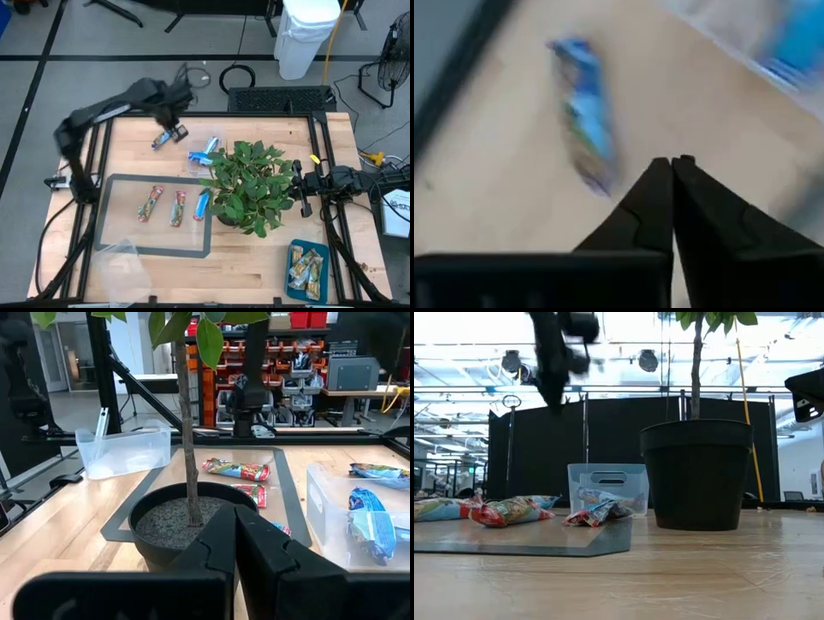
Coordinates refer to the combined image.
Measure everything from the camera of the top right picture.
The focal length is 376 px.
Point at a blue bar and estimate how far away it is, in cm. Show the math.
Location: (583, 120)
Edges: (572, 38), (600, 193)
Apparent span = sqrt((600 - 572)^2 + (193 - 38)^2) = 158 px
Actual span: about 13.3 cm
Depth = focal length * actual span / apparent span = 376 * 13.3 / 158 = 31.7 cm
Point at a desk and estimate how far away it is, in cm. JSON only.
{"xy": [721, 111], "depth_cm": 29.1}
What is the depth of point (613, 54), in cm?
30.0
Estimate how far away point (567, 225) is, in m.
0.333
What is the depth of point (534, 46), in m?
0.309
